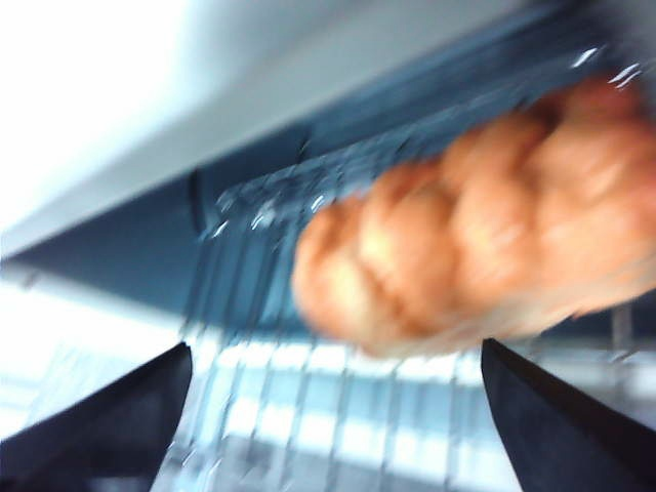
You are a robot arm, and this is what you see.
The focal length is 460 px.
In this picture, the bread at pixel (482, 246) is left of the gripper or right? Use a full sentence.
To bring the tool in line with the bread at pixel (482, 246), nudge it right.
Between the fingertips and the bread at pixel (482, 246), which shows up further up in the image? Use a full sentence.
In the image, the bread at pixel (482, 246) appears further up.
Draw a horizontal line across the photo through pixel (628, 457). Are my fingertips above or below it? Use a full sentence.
The fingertips appear above pixel (628, 457) in the photo.
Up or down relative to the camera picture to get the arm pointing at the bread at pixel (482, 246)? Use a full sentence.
In the wrist camera frame, the gripper points at the bread at pixel (482, 246) by going up.
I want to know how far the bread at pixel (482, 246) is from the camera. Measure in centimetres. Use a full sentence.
The estimated depth of the bread at pixel (482, 246) from the camera is 10.7 cm.
